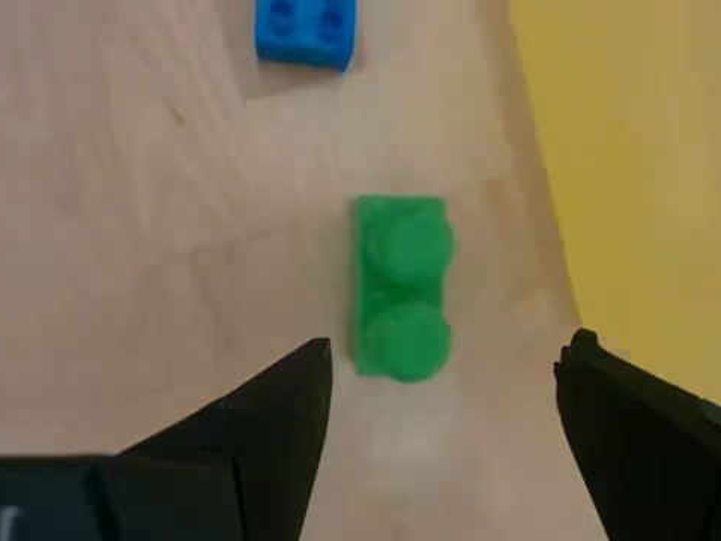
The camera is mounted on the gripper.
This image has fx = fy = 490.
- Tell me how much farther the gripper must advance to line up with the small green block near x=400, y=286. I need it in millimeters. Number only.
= 54
